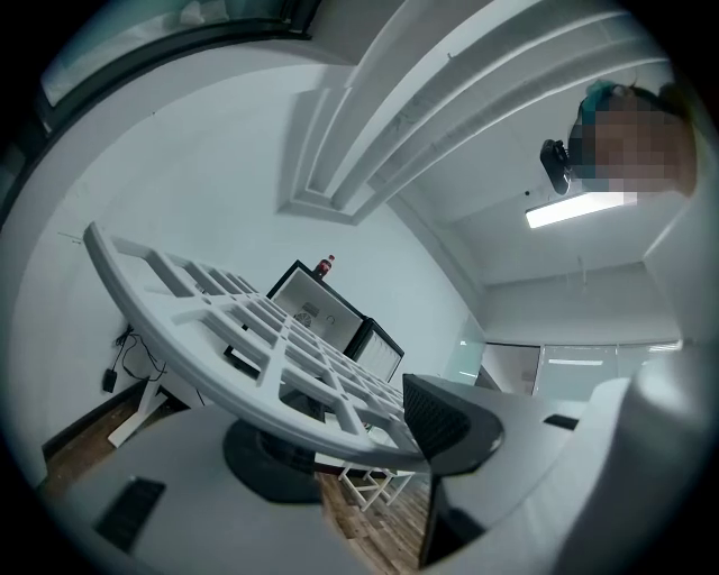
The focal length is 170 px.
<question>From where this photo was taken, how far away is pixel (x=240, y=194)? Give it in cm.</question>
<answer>65.8 cm</answer>
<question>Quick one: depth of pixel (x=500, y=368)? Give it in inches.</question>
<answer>101.2 in</answer>
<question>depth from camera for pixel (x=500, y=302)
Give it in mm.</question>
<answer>2332 mm</answer>
